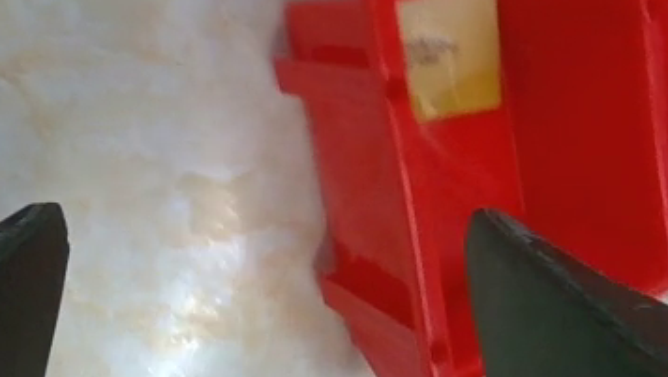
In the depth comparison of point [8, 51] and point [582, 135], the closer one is point [8, 51].
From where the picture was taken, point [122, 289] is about 300 millimetres away.
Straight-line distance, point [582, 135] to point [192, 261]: 164 millimetres.
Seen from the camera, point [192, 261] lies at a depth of 312 millimetres.
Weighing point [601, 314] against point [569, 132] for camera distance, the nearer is point [601, 314].
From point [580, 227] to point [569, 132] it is 42 millimetres.
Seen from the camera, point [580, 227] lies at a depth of 356 millimetres.
